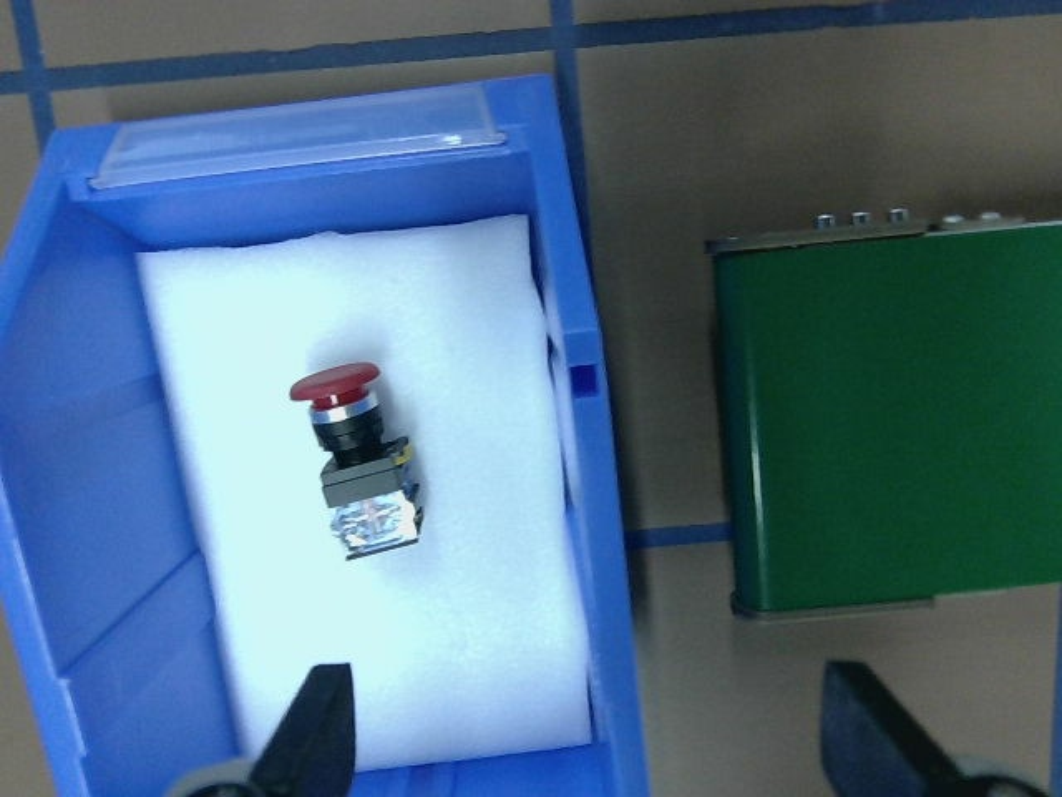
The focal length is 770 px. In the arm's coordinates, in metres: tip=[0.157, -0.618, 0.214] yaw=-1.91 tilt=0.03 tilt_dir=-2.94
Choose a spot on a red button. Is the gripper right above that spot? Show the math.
Red button: at (341, 386)
Going straight down, the gripper lands at: (559, 470)
Offset right in the image ≈ -0.090 m
Offset up in the image ≈ 0.044 m
Image right, in the arm's axes = (cos(yaw), sin(yaw)) = (cos(-1.91), sin(-1.91)) = (-0.333, -0.943)
Image up, in the arm's axes = (-sin(yaw), cos(yaw)) = (0.943, -0.333)
Move = offset right × image right + offset up × image up = -0.090 × (-0.333, -0.943) + 0.044 × (0.943, -0.333) = (0.071, 0.070) m
Target = tip + move = (0.157, -0.618) + (0.071, 0.070) = (0.228, -0.548) m
Distance to move = √(0.071² + 0.070²) = 0.100 m
Lined up (within 0.02 m)? 0.100 ≥ 0.02, so no
